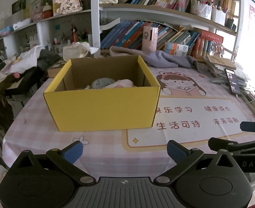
Tell me the distance between the yellow box at (102,94) and the pink cloth at (121,83). 8.2 centimetres or so.
Is it the pink cloth at (121,83) or the yellow box at (102,94) that's closer to the camera? The yellow box is nearer.
How long would a straight line from the spot at (206,201) to the spot at (187,137) be? 29.8 centimetres
Length of the straight line joining the spot at (74,86) and the spot at (215,67)? approx 71.9 centimetres
What's the depth to the spot at (132,124)? Somewhere near 31.2 centimetres.
